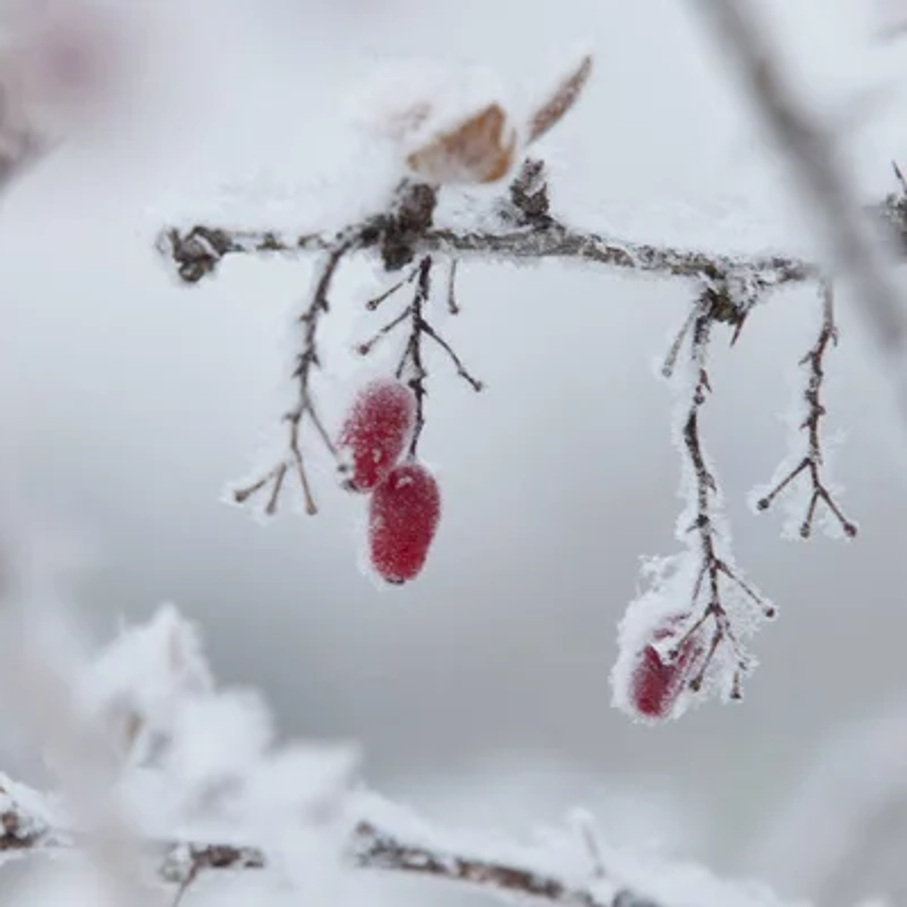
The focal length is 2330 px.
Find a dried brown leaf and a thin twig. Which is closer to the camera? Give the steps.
Dried brown leaf: pixel (470, 150), depth ≈ 16.8 cm
Thin twig: pixel (708, 527), depth ≈ 19.9 cm
Comparison: 16.8 < 19.9
Closer to the camera: dried brown leaf
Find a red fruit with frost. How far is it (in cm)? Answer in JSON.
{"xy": [404, 522], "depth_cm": 20.0}
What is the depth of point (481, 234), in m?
0.179
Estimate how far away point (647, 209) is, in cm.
18.3
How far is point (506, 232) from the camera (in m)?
0.179
